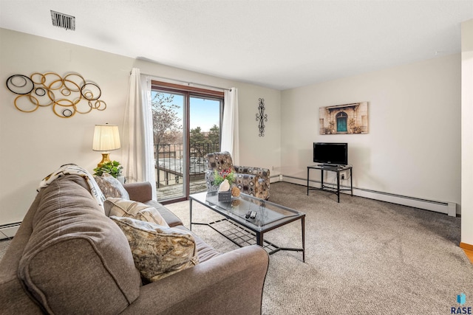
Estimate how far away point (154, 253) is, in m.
0.919
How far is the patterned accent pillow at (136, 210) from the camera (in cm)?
121.5
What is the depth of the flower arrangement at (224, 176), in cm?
277.0
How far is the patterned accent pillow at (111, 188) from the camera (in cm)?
201.2
